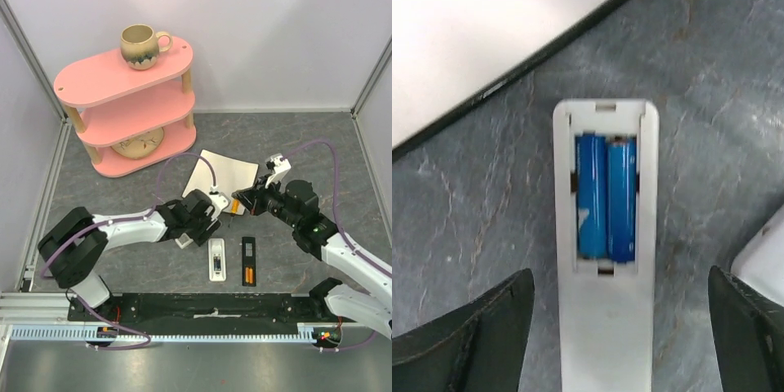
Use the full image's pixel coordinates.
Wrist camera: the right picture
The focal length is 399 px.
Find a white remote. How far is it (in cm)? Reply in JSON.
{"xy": [605, 370], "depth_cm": 17.0}
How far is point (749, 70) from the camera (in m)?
0.143
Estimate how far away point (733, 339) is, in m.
0.115
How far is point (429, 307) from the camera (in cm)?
17.5
